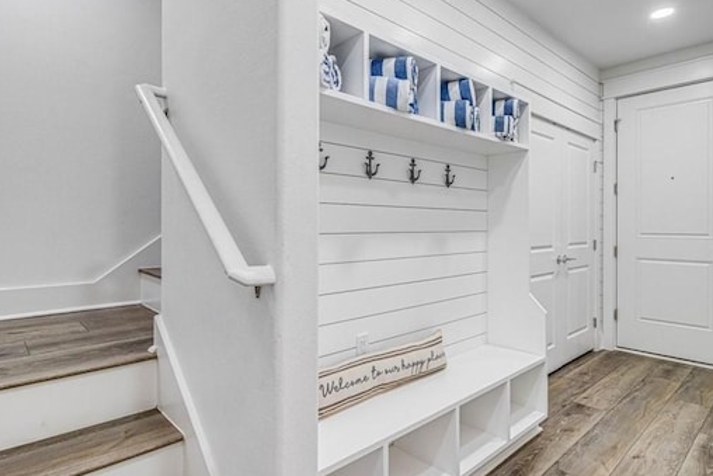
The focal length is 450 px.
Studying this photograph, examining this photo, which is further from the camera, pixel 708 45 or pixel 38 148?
pixel 708 45

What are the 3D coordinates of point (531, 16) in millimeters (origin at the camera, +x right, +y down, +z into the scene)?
(1276, -1613, 3172)

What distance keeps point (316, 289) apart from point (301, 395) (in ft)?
0.84

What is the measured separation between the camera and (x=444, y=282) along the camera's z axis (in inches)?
97.1

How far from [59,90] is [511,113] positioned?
2.41 metres

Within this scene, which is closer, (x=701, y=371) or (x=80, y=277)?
(x=80, y=277)

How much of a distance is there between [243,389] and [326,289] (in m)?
0.78

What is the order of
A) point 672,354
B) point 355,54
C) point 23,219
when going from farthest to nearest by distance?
point 672,354 → point 23,219 → point 355,54

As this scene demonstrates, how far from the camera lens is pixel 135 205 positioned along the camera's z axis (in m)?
2.73

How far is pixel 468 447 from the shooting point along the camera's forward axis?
2.11 metres

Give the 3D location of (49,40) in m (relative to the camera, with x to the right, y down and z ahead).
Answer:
(-1.57, -1.02, 2.40)

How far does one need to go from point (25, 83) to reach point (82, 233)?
789 mm

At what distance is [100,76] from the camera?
257 centimetres

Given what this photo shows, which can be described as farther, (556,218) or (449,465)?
(556,218)

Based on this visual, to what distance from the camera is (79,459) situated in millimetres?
1292

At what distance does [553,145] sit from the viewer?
348 centimetres

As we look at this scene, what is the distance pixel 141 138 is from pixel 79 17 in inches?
26.4

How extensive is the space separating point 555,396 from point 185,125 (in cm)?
290

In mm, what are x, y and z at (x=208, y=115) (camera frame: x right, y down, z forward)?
(-441, -367, 1370)

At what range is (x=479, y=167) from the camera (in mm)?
2652

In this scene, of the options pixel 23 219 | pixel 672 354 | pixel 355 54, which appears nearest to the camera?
pixel 355 54

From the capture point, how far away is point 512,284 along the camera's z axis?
2578 millimetres

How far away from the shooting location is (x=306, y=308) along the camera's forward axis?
3.62 feet
